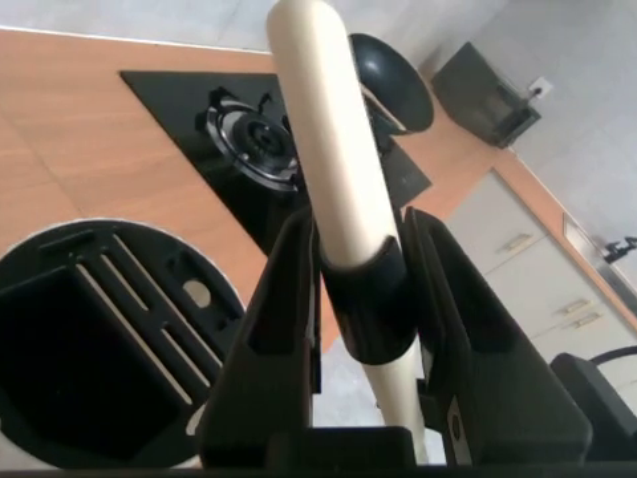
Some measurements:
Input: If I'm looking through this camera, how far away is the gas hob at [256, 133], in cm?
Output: 64.1 cm
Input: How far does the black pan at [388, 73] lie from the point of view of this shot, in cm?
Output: 90.1 cm
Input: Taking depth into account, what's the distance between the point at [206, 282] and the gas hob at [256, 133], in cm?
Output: 41.7 cm
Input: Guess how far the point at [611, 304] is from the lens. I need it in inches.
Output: 55.5 in
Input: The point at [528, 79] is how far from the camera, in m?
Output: 1.532 m
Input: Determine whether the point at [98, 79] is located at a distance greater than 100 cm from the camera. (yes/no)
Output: no
